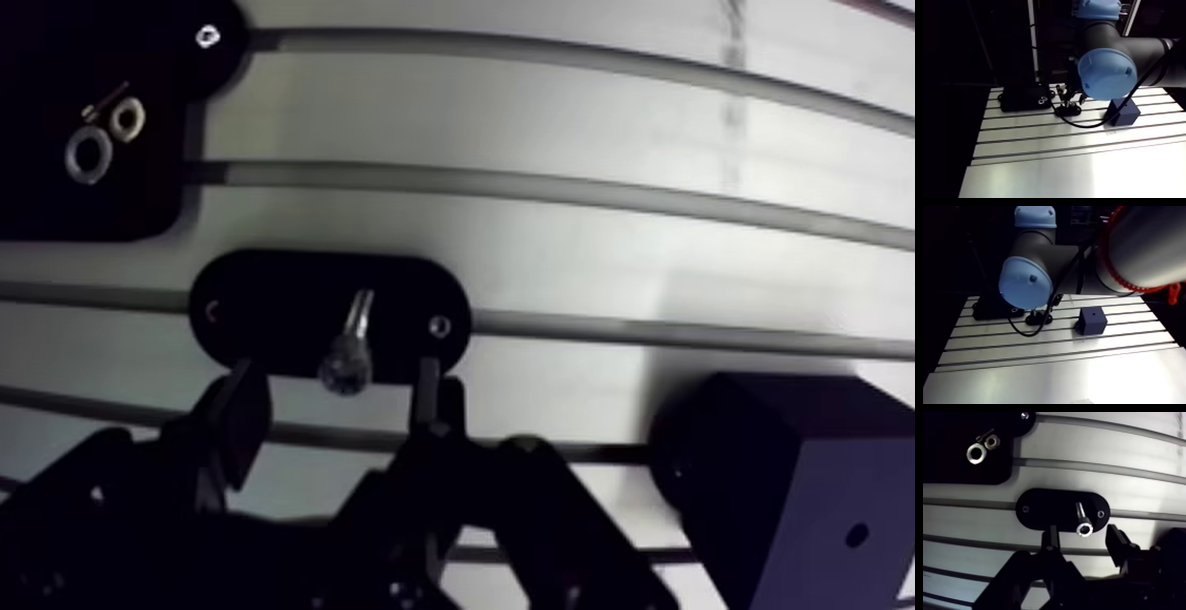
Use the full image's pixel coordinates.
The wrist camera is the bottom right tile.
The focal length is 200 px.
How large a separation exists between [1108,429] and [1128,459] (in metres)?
0.042

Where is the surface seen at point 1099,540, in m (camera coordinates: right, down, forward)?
(0.055, 0.035, 0.238)

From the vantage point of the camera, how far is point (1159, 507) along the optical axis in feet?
0.758

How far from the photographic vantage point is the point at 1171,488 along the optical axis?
0.742ft

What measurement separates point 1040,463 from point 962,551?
0.147 meters

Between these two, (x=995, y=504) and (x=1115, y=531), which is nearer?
(x=1115, y=531)

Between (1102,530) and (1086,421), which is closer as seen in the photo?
(1086,421)

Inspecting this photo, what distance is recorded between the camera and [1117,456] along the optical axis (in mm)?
216

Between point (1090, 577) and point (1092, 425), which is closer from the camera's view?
point (1092, 425)

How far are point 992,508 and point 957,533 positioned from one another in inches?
2.27

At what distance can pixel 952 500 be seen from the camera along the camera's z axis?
226 mm

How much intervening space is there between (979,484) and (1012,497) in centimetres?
4.1

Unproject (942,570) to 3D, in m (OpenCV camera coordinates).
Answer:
(-0.158, 0.084, 0.245)

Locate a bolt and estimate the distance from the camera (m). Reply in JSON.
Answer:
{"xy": [1082, 520], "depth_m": 0.179}

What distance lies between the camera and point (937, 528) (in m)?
0.228

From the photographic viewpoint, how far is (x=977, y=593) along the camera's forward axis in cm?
25.0

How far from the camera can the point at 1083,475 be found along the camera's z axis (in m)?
0.221

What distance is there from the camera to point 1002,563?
0.240m
